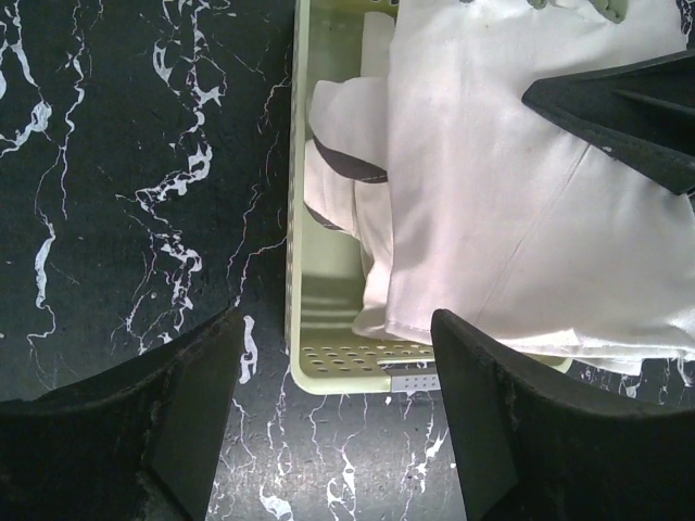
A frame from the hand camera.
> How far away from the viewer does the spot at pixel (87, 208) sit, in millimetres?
Estimated at 295 mm.
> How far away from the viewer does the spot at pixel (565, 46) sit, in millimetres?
Estimated at 194 mm.
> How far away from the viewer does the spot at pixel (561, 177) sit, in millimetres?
Estimated at 187 mm.
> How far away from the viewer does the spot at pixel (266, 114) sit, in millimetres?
Estimated at 327 mm.
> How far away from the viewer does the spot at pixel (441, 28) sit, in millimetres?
Estimated at 197 mm.
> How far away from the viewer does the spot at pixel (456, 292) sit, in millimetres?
Estimated at 191 mm.
